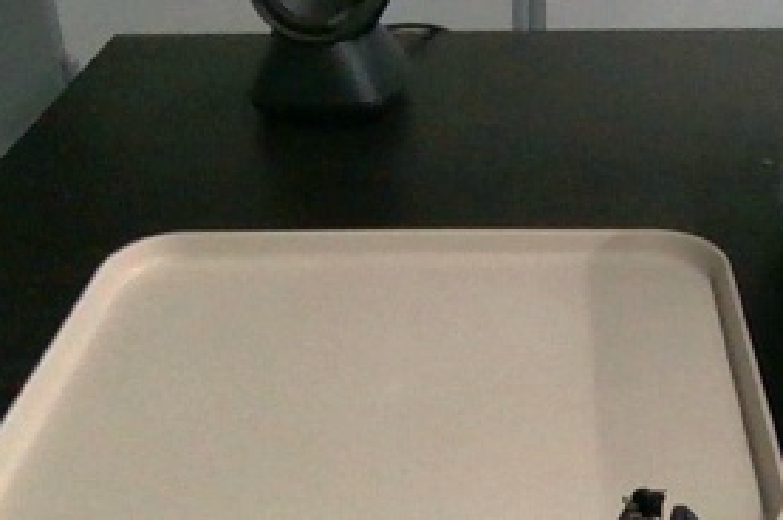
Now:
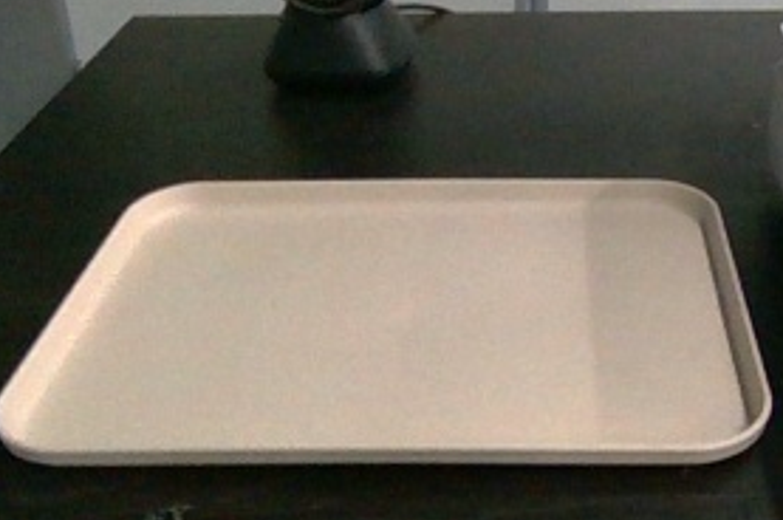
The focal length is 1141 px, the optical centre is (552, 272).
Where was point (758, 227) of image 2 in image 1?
[772, 283]
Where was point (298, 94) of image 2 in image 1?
[286, 125]
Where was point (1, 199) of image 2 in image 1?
out of view
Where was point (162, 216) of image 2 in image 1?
[138, 271]
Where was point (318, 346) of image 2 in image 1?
[304, 425]
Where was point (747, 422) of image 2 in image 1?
out of view
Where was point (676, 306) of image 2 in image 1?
[686, 378]
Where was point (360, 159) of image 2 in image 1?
[350, 202]
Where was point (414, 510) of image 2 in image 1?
out of view
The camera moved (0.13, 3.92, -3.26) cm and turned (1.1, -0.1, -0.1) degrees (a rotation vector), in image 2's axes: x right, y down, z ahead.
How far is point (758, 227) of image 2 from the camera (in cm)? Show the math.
Match in image 1: (772, 283)
Lens distortion: small
Without the rotation = (772, 283) rotated by (-1.1, 0.1, 0.1) degrees = (774, 305)
Disparity in y = 305 − 227 = 78 px
Pixels from centre = 305 − 272 = 33 px
Depth = (focal length × move down − pixels from centre × move ahead) / disparity = (1141 × 3.92 − 33 × (-3.26)) / 78 = (4472.72 − (-107.58)) / 78 = 4580.3 / 78 = 58.7 cm
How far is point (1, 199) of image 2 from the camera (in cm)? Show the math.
Match in image 1: out of view, so can't triangulate
Estimated depth ≈ 62.4 cm
